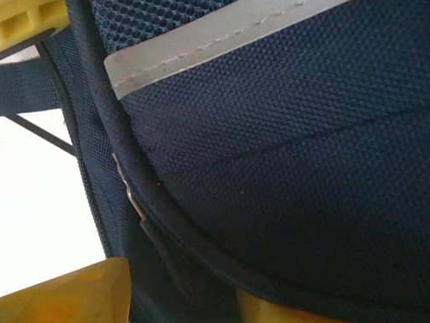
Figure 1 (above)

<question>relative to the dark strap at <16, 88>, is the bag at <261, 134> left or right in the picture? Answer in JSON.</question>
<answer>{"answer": "right"}</answer>
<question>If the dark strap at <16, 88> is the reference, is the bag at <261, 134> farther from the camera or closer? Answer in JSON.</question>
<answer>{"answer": "closer"}</answer>
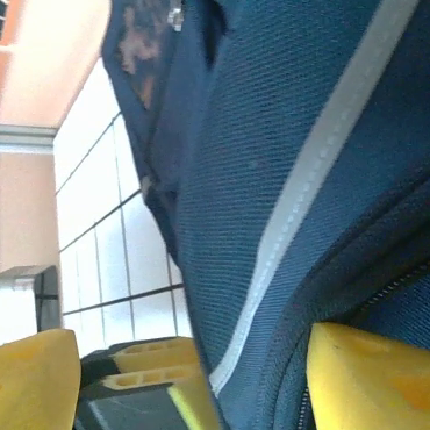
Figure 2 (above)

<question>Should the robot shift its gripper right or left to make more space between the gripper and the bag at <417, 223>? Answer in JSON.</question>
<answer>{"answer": "left"}</answer>
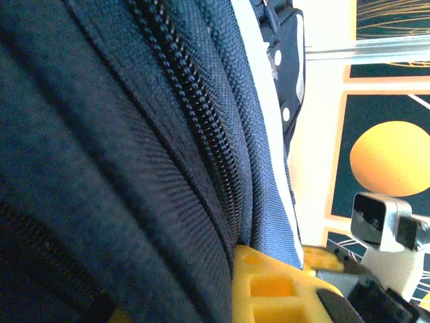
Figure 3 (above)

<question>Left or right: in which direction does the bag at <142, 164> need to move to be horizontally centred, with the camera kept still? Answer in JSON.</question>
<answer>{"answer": "right"}</answer>
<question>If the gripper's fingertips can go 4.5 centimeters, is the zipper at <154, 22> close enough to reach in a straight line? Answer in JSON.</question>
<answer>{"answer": false}</answer>
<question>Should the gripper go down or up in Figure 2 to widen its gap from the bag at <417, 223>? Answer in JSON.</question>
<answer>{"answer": "down"}</answer>
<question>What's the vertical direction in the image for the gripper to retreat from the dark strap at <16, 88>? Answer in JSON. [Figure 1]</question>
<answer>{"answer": "down"}</answer>
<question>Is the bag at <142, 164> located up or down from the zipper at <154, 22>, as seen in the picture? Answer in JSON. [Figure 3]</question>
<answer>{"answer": "down"}</answer>
